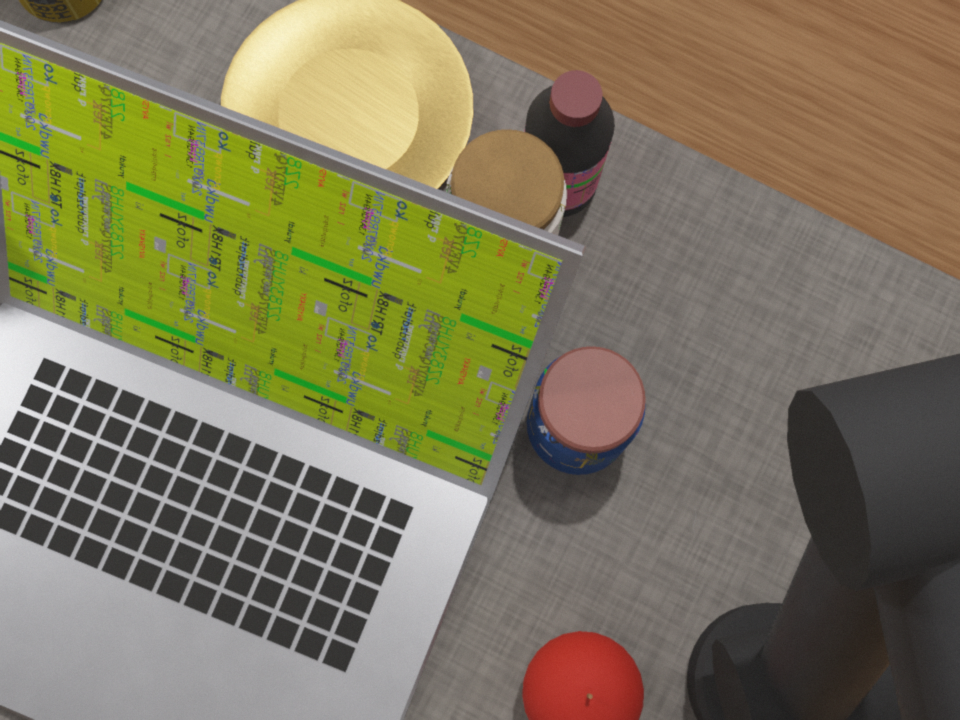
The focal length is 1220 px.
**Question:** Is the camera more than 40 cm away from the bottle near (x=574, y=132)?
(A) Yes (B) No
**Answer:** A

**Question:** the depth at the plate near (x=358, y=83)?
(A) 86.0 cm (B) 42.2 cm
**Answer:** A

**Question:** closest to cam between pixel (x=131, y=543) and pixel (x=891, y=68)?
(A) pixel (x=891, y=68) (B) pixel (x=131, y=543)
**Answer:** B

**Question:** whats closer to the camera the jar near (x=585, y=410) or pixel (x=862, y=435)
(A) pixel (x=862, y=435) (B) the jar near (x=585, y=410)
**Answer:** A

